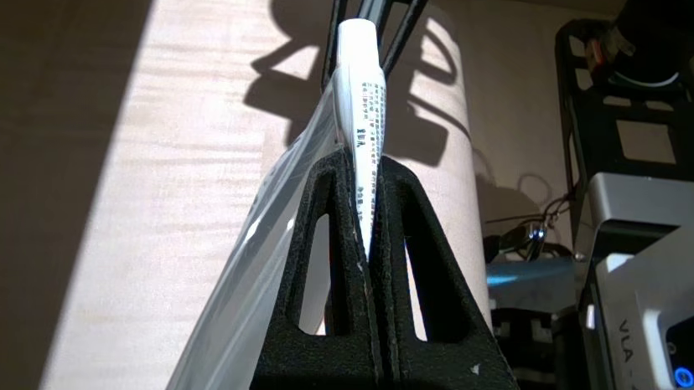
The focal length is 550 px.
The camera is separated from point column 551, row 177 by 1301 mm.
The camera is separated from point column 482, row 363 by 84 mm.
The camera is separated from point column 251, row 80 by 325 mm.
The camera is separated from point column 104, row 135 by 290 mm.
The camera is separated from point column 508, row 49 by 1482 mm.
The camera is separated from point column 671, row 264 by 421 mm.
